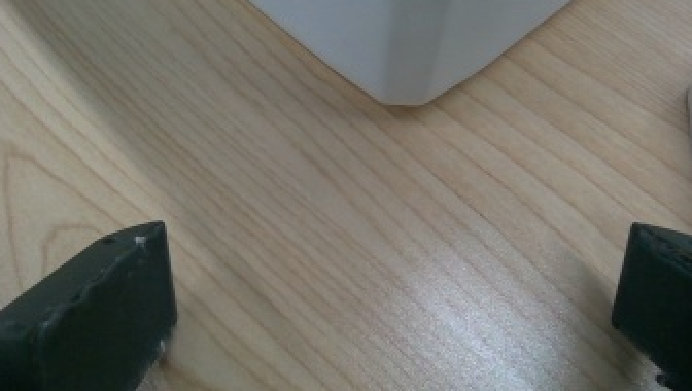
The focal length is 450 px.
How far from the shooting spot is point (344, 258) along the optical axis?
4.06 inches

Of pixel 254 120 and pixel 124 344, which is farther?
pixel 254 120

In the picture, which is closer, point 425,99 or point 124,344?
point 124,344

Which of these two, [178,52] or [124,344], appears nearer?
[124,344]

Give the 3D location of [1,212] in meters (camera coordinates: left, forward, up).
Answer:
(0.085, 0.111, -0.004)

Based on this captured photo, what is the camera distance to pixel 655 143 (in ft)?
0.382

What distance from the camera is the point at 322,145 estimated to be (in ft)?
0.387

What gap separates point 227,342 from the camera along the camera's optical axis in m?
0.095

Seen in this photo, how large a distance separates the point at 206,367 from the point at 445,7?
86mm

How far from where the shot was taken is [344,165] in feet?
0.377

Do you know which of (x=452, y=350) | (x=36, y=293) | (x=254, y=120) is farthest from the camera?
(x=254, y=120)

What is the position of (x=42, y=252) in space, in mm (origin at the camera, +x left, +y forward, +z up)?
(72, 105, -13)

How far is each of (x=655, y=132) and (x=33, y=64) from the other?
0.580ft

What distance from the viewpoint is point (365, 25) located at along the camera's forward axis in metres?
0.091

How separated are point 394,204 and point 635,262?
0.169ft

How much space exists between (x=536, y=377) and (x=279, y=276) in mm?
59

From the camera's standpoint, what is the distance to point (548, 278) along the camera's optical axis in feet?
0.327

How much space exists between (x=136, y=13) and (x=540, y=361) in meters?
0.150

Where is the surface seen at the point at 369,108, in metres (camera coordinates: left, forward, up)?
(-0.007, 0.123, 0.024)

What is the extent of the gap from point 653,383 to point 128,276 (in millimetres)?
103

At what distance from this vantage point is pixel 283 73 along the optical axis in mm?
130

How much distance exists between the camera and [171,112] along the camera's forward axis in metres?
0.124

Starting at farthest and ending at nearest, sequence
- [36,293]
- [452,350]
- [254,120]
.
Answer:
[254,120] > [452,350] > [36,293]
